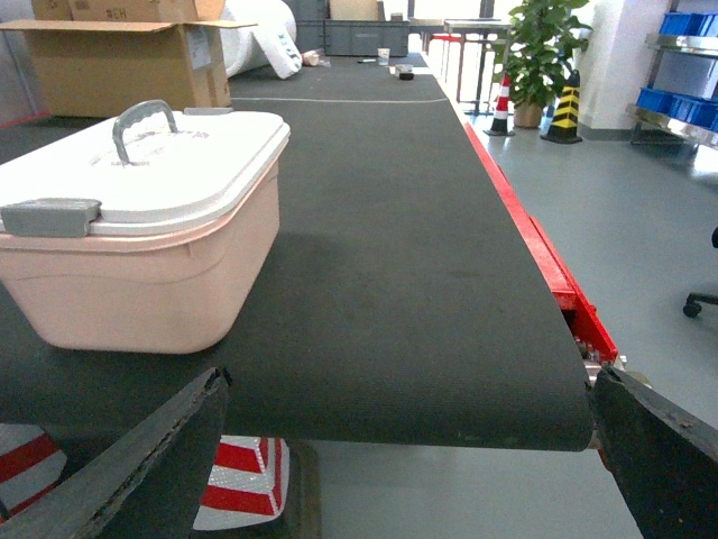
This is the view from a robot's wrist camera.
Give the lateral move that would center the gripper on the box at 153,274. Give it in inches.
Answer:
7.2 inches left
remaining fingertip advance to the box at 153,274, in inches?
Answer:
approximately 9.1 inches
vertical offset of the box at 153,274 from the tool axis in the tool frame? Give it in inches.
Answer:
4.1 inches down
